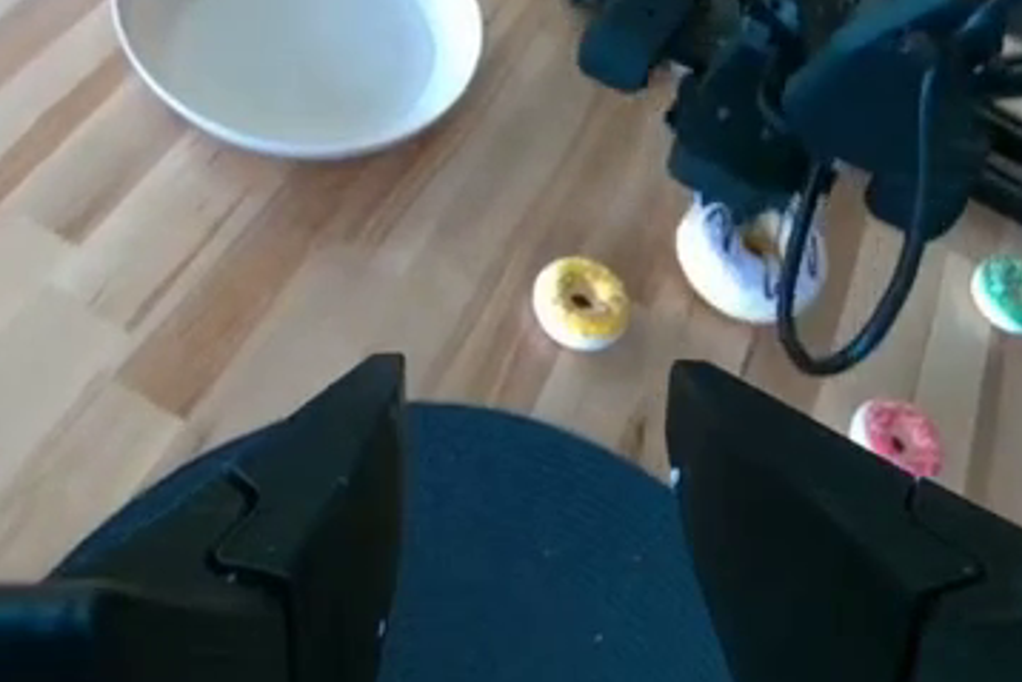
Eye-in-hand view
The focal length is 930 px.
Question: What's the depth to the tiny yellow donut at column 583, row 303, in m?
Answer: 0.483 m

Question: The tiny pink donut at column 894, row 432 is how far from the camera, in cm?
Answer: 48.3 cm

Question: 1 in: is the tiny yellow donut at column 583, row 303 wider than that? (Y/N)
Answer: Y

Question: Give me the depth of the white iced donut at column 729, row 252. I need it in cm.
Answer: 49.7 cm

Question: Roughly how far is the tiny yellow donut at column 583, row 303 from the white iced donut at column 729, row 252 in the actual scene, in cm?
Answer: 8.6 cm

